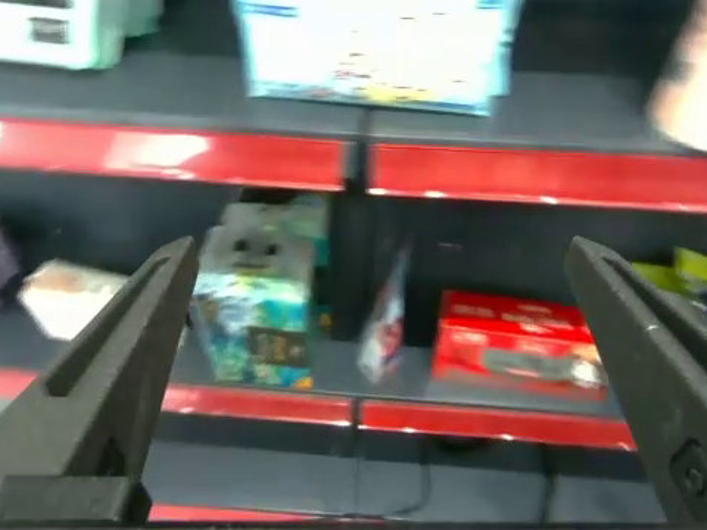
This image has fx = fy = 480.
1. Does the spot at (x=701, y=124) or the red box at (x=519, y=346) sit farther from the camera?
the red box at (x=519, y=346)
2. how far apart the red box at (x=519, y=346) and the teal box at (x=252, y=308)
13 in
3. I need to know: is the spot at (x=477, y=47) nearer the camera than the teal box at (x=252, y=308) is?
yes
